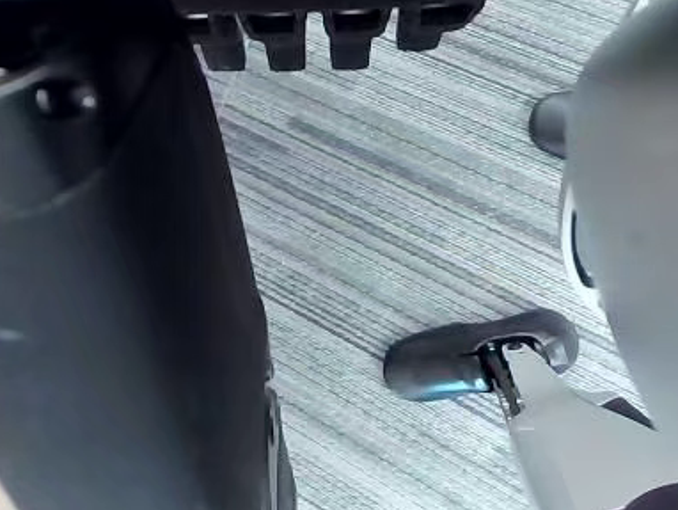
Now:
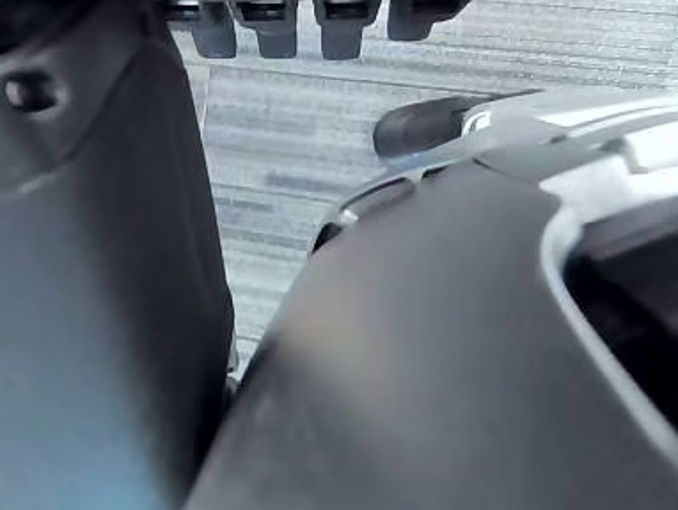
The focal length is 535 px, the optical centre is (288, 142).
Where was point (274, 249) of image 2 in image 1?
[277, 194]
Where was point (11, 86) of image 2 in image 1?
moved
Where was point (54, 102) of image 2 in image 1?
moved
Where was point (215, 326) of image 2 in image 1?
on the gripper
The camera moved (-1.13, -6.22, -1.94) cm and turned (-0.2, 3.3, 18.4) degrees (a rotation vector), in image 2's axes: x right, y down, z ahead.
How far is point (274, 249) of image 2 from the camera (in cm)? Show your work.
In image 1: (277, 194)
Lens distortion: small
With the camera's turn undone = (277, 194) rotated by (0.2, -3.3, -18.4) degrees = (263, 198)
Disparity in y = 198 - 249 = -51 px
Pixels from centre = 198 - 142 = 56 px
Depth = (focal length * move down - pixels from centre * move ahead) / disparity = (535 * (-6.22) - 56 * (-1.94)) / (-51) = (-3327.7 - (-108.64)) / (-51) = -3219.06 / (-51) = 63.1 cm
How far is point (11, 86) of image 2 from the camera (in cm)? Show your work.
In image 1: it moved, so can't triangulate
Depth by eye ≈ 4.7 cm
